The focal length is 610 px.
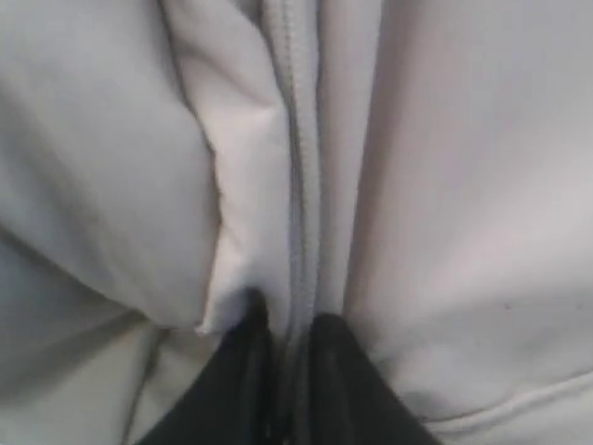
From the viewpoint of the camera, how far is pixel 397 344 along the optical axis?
0.416 ft

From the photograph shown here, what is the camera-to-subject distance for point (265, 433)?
0.359ft

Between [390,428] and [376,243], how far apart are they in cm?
4.8

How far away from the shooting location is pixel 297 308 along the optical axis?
0.113 m

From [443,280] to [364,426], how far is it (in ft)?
0.164

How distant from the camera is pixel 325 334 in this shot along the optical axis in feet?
0.358

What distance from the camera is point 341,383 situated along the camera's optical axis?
93 millimetres

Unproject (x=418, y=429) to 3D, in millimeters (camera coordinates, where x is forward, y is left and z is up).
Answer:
(82, -16, -27)

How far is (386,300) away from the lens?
0.125m

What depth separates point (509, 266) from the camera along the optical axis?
0.403 ft

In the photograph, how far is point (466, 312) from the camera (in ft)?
0.409

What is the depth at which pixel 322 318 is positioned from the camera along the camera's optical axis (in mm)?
116

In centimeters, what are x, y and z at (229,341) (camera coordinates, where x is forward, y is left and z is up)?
(10.5, 1.1, -2.0)

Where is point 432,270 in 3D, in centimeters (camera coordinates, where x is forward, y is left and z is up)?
(12.4, -2.7, -1.0)
